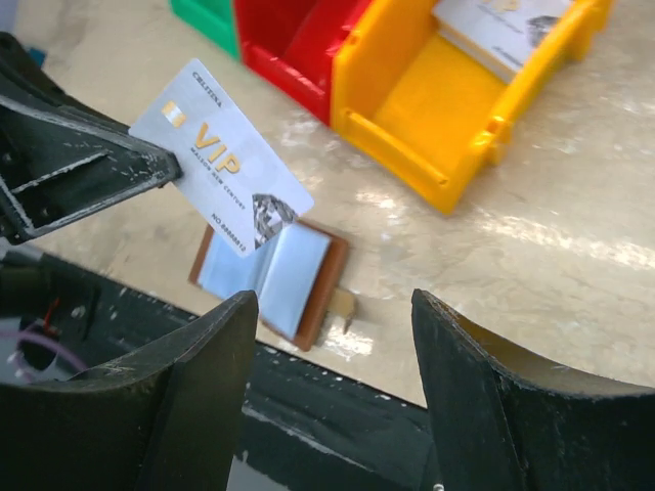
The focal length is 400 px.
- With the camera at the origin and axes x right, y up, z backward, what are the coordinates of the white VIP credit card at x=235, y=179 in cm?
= (-4.7, 3.4, -19.0)
